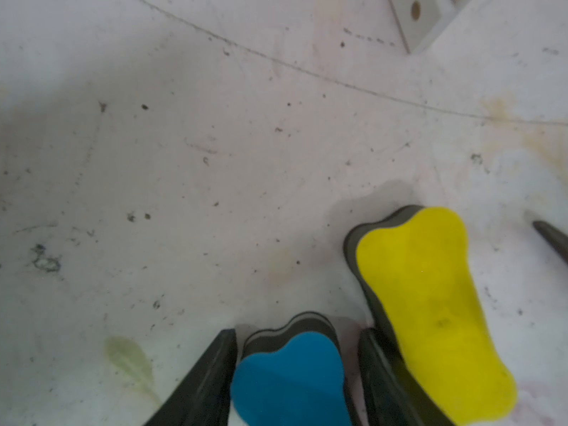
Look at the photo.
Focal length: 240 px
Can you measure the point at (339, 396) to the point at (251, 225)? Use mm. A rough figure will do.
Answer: Approximately 64 millimetres.
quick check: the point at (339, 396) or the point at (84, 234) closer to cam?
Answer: The point at (339, 396).
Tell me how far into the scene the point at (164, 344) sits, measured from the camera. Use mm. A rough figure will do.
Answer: Approximately 102 millimetres.
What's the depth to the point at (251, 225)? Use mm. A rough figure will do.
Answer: Approximately 98 millimetres.
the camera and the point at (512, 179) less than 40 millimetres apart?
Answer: No.
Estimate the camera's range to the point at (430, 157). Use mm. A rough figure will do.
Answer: Approximately 94 millimetres.
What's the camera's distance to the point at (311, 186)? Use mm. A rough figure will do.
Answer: Approximately 97 millimetres.
